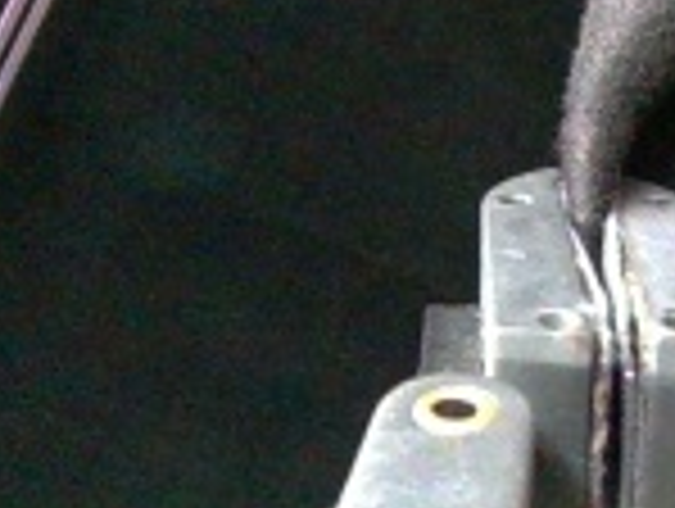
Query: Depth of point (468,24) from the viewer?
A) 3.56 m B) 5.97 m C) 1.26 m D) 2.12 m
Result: C) 1.26 m
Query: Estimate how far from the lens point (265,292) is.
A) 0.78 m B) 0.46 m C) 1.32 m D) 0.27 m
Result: C) 1.32 m
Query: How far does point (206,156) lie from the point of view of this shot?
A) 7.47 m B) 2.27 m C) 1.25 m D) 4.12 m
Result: C) 1.25 m
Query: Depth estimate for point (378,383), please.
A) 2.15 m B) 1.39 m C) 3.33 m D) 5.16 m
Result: B) 1.39 m
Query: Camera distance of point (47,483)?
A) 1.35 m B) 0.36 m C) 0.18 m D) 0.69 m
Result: A) 1.35 m
